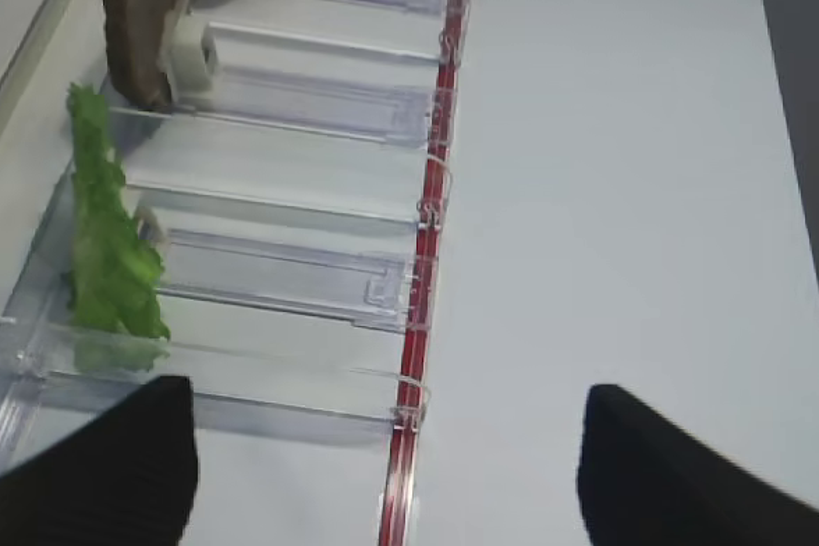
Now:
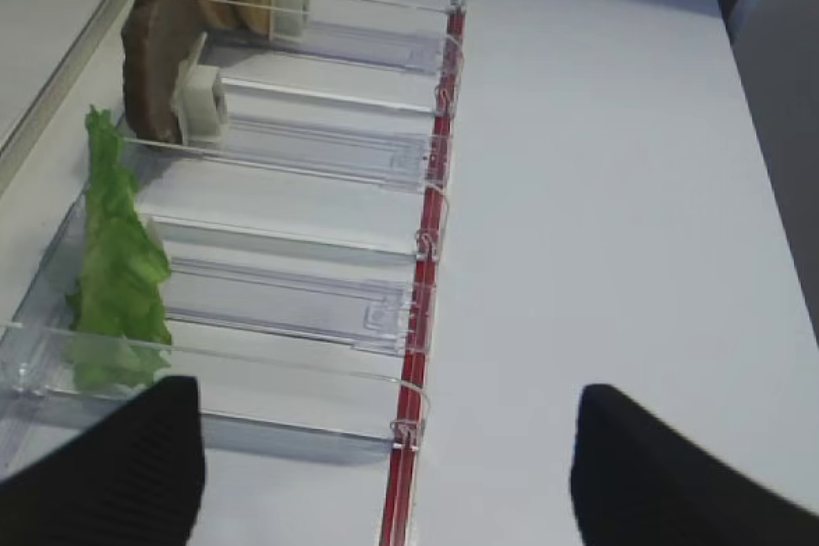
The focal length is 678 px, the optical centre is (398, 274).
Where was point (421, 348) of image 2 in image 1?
[422, 325]
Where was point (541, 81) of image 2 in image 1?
[553, 22]
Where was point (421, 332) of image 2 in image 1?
[422, 308]
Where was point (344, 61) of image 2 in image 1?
[343, 1]
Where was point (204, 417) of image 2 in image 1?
[205, 397]
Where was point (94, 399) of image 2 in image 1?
[96, 380]
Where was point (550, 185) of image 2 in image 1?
[559, 144]
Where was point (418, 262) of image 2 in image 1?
[420, 232]
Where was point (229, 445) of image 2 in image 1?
[230, 426]
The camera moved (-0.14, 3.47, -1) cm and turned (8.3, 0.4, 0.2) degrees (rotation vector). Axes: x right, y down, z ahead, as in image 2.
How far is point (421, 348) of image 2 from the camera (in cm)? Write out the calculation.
In image 1: (422, 325)
Lens distortion: small
Corrected for the turn = (422, 325) rotated by (-8.3, -0.4, -0.2) degrees = (418, 425)
Disparity in y = 425 - 348 = 77 px
Pixels from centre = 425 - 274 = 151 px
Depth = (focal length * move down - pixels from centre * move ahead) / disparity = (678 * 3.47 - 151 * (-1)) / 77 = (2352.66 - (-151)) / 77 = 2503.66 / 77 = 32.5 cm
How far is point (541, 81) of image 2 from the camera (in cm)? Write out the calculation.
In image 1: (553, 22)
Lens distortion: small
Corrected for the turn = (553, 22) rotated by (-8.3, -0.4, -0.2) degrees = (541, 129)
Disparity in y = 129 - 81 = 48 px
Pixels from centre = 129 - 274 = -145 px
Depth = (focal length * move down - pixels from centre * move ahead) / disparity = (678 * 3.47 - (-145) * (-1)) / 48 = (2352.66 - 145) / 48 = 2207.66 / 48 = 46.0 cm
